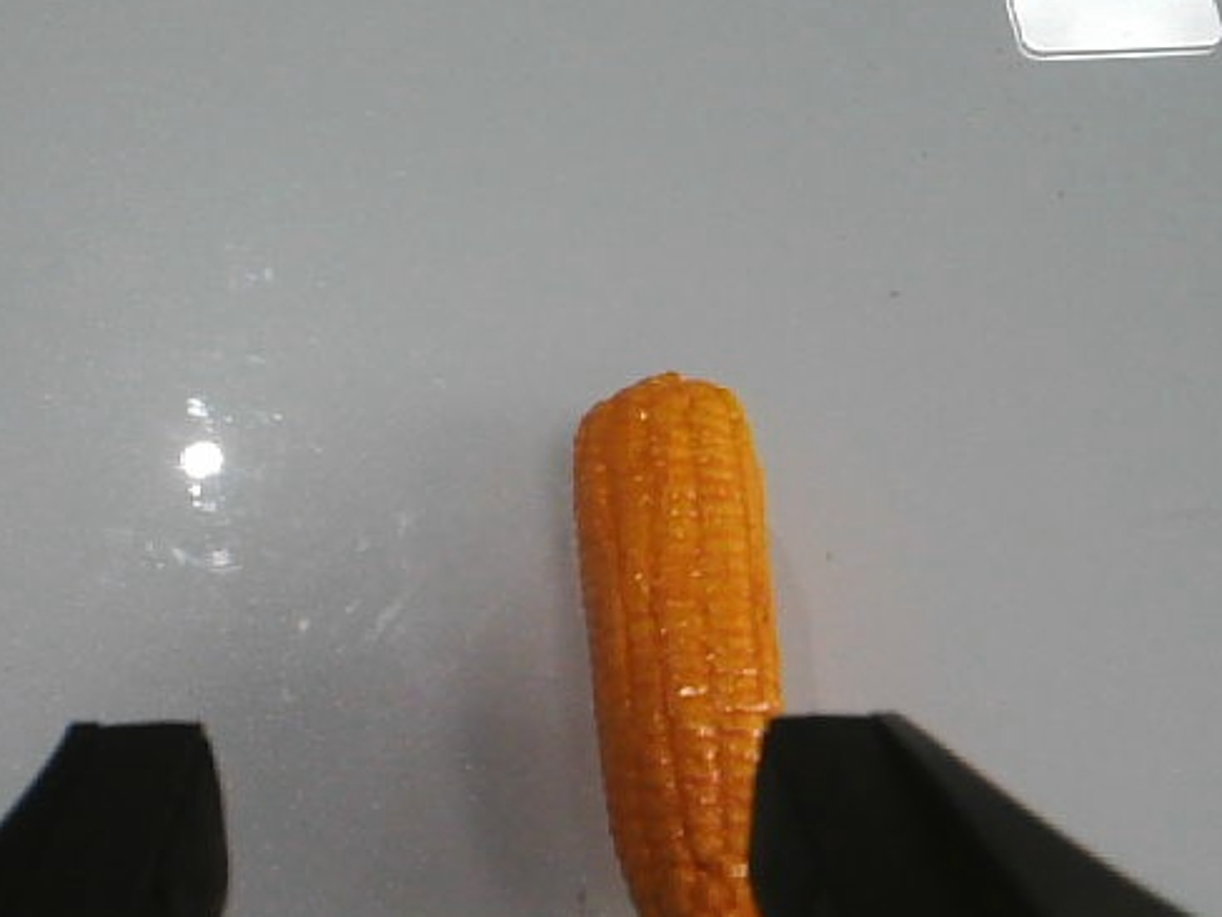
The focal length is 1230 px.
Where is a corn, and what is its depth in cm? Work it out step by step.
Location: (679, 602)
Opposite edges: (593, 695), (780, 676)
Size in the image = sqrt((780 - 593)^2 + (695 - 676)^2) = 188 px
Physical size: about 4.0 cm
Depth = focal length * physical size / size in the image = 1230 * 4.0 / 188 = 26.2 cm
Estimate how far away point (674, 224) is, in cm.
36.6
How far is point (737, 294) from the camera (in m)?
0.353
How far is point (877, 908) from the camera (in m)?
0.090
